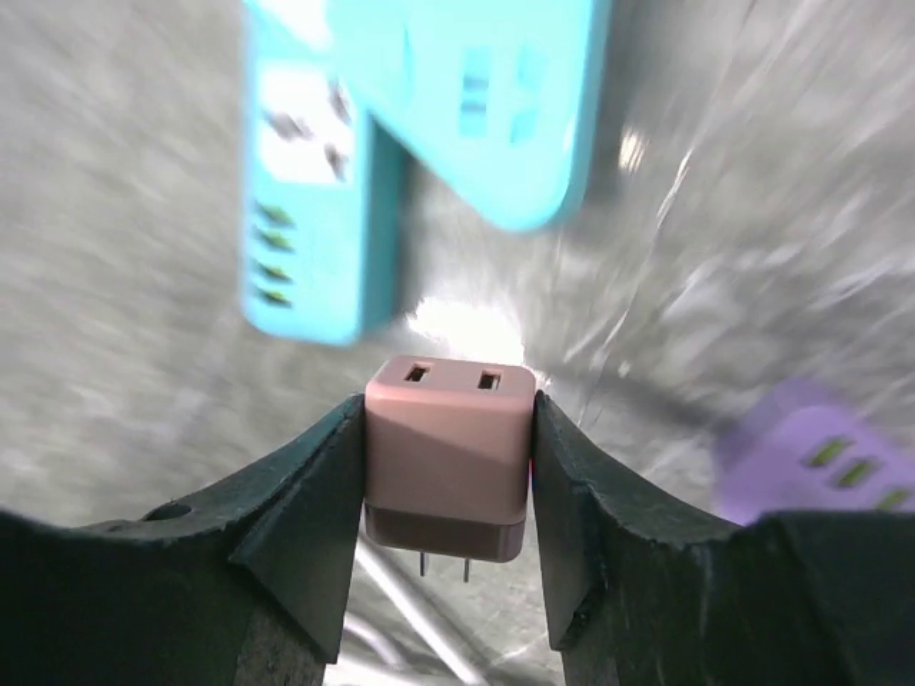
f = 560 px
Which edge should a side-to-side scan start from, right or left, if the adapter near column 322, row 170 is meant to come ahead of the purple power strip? left
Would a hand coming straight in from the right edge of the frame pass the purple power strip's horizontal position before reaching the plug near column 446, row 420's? yes
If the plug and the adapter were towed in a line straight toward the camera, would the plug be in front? yes
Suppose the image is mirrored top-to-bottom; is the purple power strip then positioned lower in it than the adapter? no
